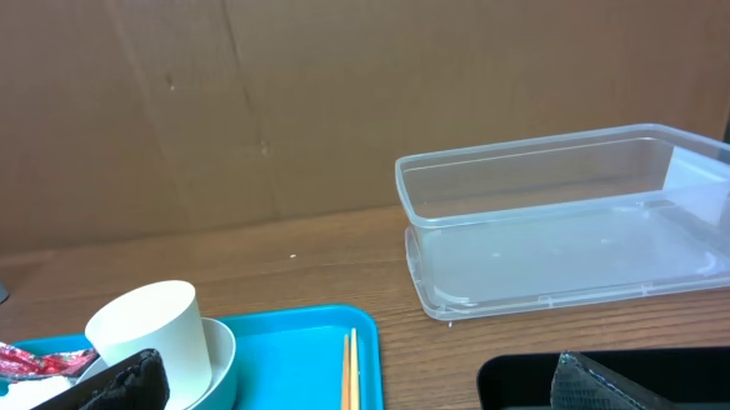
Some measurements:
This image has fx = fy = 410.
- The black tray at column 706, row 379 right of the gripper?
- Yes.
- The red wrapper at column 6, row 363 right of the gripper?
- No.
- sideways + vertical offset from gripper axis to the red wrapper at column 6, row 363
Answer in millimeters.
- 322 millimeters to the left / 198 millimeters down.
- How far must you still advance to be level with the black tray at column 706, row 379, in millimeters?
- About 121 millimeters.
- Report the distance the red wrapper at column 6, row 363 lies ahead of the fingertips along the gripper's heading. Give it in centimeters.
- Approximately 20.7 centimeters.
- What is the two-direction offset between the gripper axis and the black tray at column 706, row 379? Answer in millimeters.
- 221 millimeters to the right / 125 millimeters down.
